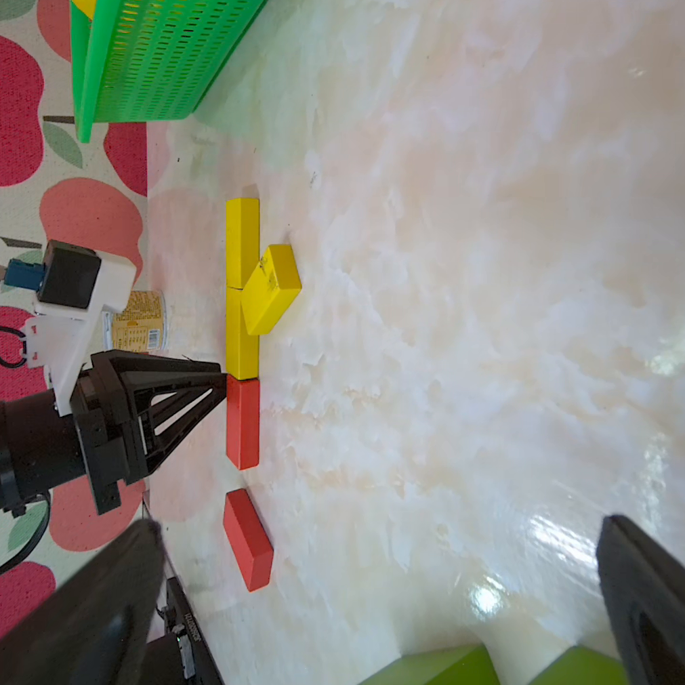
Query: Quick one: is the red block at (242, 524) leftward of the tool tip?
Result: yep
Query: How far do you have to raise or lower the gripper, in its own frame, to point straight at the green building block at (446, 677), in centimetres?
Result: The gripper should go 8.8 centimetres down.
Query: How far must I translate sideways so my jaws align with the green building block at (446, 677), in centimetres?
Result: It's 2.4 centimetres to the right.
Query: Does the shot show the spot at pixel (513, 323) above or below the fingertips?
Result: The spot at pixel (513, 323) appears above the fingertips in the shot.
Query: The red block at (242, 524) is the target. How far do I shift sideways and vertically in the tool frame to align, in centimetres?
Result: Shift 9.5 centimetres to the left and 20.3 centimetres down.
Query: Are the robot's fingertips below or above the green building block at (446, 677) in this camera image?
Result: In the camera image, the robot's fingertips are above the green building block at (446, 677).
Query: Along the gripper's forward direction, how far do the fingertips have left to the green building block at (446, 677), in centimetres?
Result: Approx. 2.0 centimetres.
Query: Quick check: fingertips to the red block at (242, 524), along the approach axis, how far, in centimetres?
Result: I'd say 16.2 centimetres.
